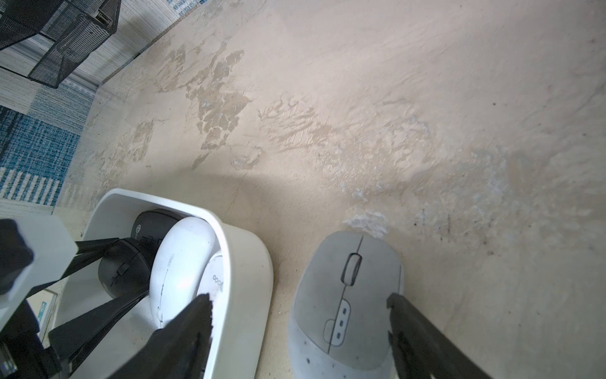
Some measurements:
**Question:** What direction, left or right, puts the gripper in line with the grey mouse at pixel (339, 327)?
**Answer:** right

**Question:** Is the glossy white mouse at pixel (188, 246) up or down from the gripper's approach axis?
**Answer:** down

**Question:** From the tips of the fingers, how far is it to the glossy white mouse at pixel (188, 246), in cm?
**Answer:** 15.0

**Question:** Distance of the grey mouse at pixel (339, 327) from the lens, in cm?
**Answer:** 11.7

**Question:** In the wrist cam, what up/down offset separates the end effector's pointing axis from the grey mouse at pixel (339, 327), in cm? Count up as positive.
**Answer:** -2.9

